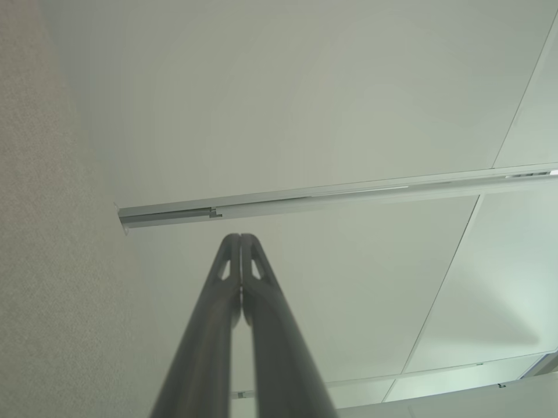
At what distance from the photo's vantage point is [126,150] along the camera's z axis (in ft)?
1.98

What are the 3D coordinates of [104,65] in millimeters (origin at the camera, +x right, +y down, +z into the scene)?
(-335, -279, 512)

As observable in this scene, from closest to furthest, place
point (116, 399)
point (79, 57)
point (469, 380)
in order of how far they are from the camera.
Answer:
point (116, 399)
point (79, 57)
point (469, 380)

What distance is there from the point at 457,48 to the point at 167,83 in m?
0.61

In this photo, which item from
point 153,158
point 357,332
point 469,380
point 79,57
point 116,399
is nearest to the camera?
point 116,399

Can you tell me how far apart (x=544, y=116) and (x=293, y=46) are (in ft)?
2.09

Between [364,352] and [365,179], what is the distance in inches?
28.62

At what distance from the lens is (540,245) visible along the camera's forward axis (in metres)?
0.94

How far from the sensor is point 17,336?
0.16 meters

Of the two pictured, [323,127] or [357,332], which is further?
[357,332]

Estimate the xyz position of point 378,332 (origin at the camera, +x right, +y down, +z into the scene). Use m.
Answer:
(0.364, 0.456, 1.058)

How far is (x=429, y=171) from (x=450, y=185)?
2.52 inches

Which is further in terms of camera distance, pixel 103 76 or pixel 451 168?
pixel 451 168

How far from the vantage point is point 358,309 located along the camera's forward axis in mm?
978

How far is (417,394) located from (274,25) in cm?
160.8

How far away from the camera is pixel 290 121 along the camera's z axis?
65.6 centimetres

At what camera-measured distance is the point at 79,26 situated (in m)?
0.47

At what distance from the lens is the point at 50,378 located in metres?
0.18

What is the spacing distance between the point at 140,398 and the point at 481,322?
121.5 centimetres

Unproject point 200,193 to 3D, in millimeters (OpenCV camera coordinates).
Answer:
(-197, -39, 699)

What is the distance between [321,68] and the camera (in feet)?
2.01

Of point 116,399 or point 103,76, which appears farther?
point 103,76

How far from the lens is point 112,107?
1.812 ft
